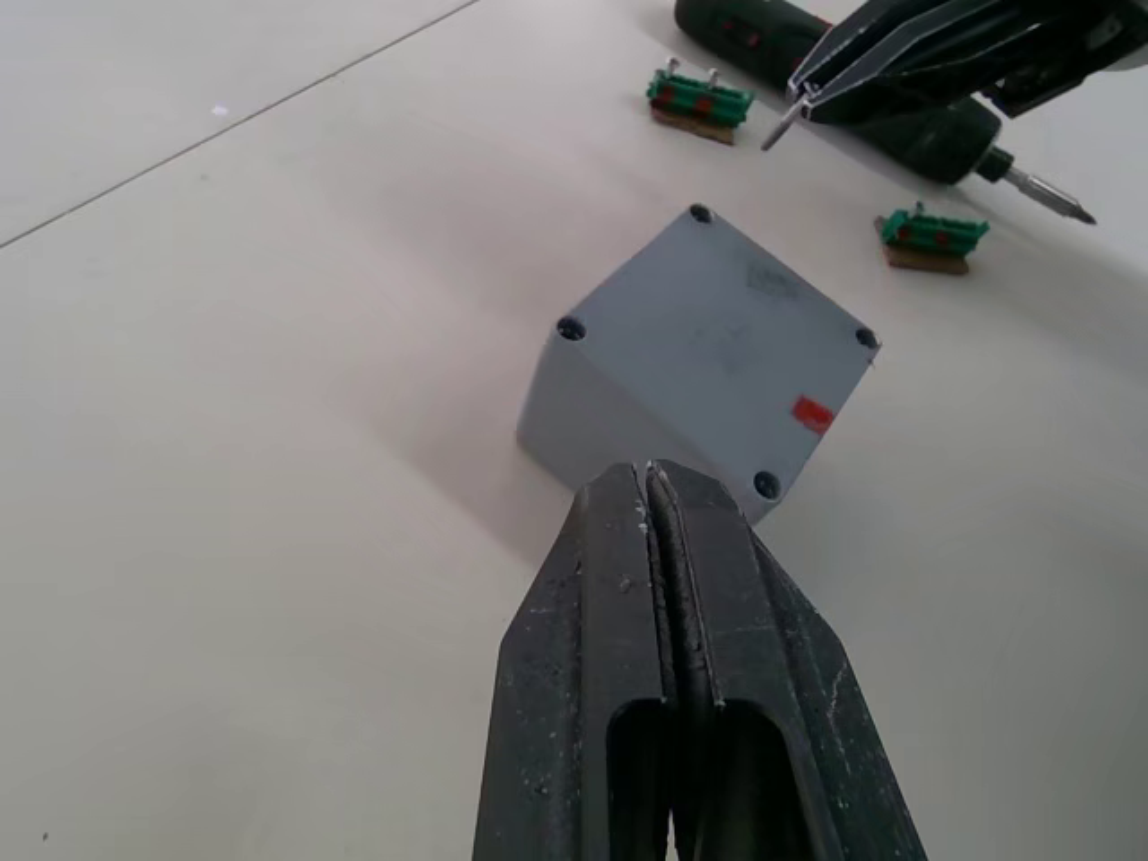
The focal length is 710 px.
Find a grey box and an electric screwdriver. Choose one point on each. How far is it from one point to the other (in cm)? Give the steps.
Grey box: pixel (707, 359), depth ≈ 18.7 cm
Electric screwdriver: pixel (946, 144), depth ≈ 34.0 cm
Gap in the image plane ≈ 18.9 cm
Depth gap = 34.0 − 18.7 = 15.3 cm
Total distance = √(gap in the image plane² + depth gap²) = √(18.9² + 15.3²) = 24.3 cm
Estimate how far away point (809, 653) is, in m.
0.06
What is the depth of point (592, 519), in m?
0.08
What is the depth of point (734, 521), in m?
0.07
